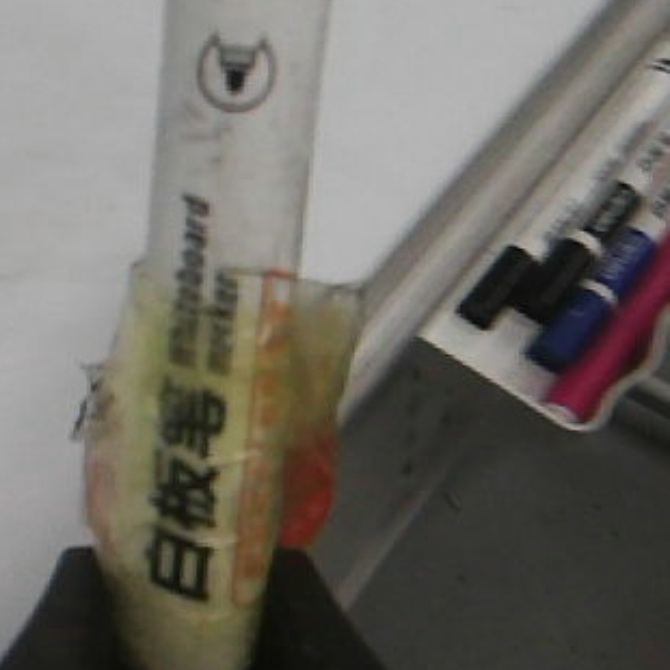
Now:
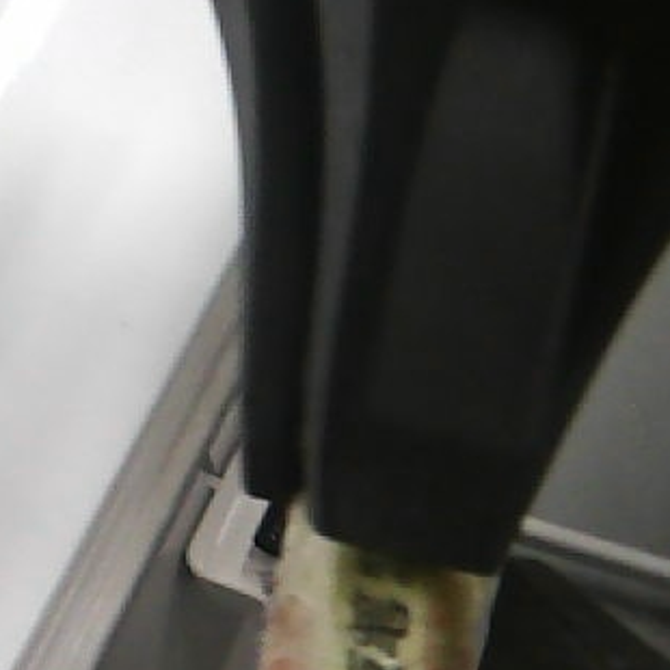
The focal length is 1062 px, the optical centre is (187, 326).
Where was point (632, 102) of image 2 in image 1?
moved
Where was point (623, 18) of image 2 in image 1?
moved
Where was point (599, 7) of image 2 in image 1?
moved
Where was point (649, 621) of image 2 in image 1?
out of view
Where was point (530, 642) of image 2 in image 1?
on the gripper
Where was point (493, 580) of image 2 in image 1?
on the gripper
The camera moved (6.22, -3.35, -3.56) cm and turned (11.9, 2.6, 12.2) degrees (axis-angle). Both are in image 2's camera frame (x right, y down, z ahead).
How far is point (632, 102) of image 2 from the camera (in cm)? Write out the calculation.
Same point in image 1: it moved, so can't triangulate
Estimated depth ≈ 9.6 cm
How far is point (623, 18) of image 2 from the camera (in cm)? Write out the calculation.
Same point in image 1: it moved, so can't triangulate
Estimated depth ≈ 9.4 cm
